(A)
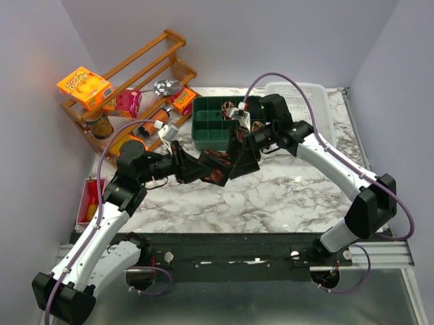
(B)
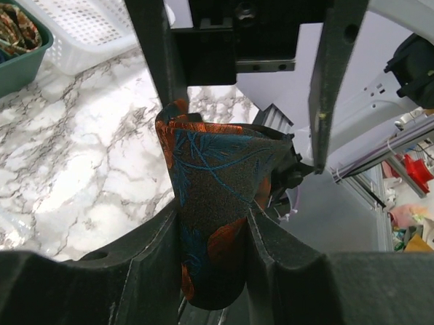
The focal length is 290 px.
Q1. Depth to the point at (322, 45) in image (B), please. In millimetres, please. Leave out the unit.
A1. 163

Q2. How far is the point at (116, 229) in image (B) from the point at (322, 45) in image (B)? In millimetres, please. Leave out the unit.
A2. 358

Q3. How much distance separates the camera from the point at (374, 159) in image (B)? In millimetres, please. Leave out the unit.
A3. 796

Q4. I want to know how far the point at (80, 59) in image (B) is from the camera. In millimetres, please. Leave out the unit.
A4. 429

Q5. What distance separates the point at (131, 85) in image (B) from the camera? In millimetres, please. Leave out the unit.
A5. 558

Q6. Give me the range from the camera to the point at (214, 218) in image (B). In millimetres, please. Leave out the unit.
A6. 107

